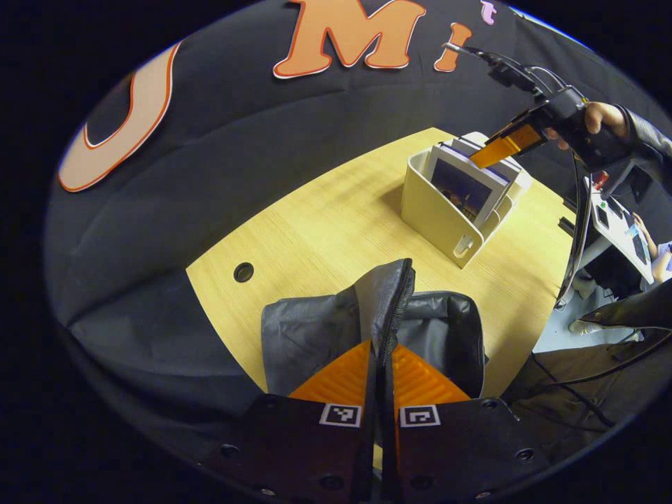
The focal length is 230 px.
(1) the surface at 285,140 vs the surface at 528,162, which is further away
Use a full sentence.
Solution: Of the surface at 285,140 and the surface at 528,162, the one sitting further away is the surface at 528,162.
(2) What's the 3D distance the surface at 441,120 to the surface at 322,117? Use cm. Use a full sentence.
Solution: The straight-line distance between the surface at 441,120 and the surface at 322,117 is 55.1 cm.
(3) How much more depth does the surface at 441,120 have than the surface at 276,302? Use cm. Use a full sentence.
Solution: Along the optical axis, the surface at 441,120 is offset behind the surface at 276,302 by 23.4 cm.
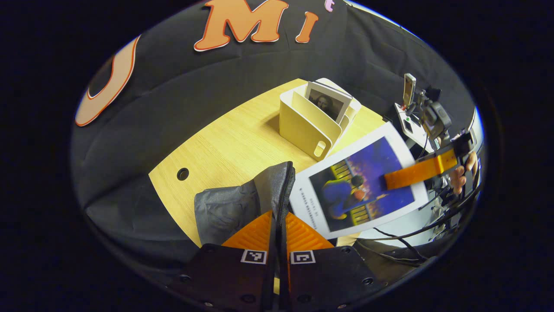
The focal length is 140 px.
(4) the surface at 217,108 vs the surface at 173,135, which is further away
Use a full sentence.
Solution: Of the surface at 217,108 and the surface at 173,135, the one sitting further away is the surface at 217,108.
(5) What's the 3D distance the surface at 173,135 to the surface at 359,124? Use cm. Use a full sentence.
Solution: The straight-line distance between the surface at 173,135 and the surface at 359,124 is 89.4 cm.
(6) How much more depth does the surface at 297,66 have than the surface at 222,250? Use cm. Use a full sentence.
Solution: Along the optical axis, the surface at 297,66 is offset behind the surface at 222,250 by 53.7 cm.
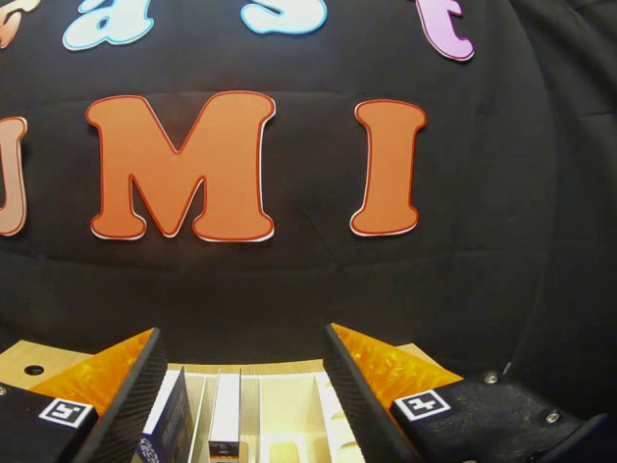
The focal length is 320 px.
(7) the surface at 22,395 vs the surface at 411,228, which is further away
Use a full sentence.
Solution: Of the surface at 22,395 and the surface at 411,228, the one sitting further away is the surface at 411,228.
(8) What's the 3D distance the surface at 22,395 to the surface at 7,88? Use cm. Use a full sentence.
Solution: The straight-line distance between the surface at 22,395 and the surface at 7,88 is 80.2 cm.
